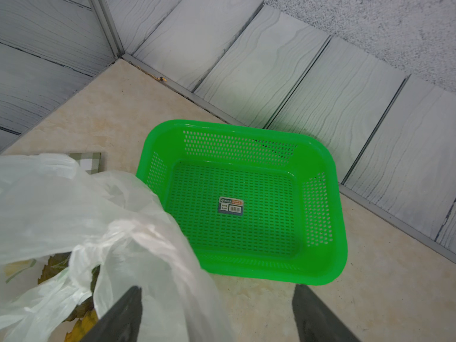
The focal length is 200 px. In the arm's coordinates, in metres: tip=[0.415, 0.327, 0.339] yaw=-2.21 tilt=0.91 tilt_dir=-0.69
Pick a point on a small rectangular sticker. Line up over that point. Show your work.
Small rectangular sticker: at (230, 205)
Where the gripper would land: (209, 280)
Error right in the image ≈ 0.042 m
Error up in the image ≈ 0.137 m
Image right, in the arm's axes = (cos(yaw), sin(yaw)) = (cos(-2.21), sin(-2.21)) = (-0.597, -0.803)
Image up, in the arm's axes = (-sin(yaw), cos(yaw)) = (0.803, -0.597)
Move = error right * image right + error up * image up = 0.042 * (-0.597, -0.803) + 0.137 * (0.803, -0.597) = (0.085, -0.116) m
Target = tip + move = (0.415, 0.327) + (0.085, -0.116) = (0.500, 0.211) m
Distance to move = sqrt(0.085^2 + (-0.116)^2) = 0.144 m
Lined up before the move (within 0.02 m)? 0.144 >= 0.02, so no
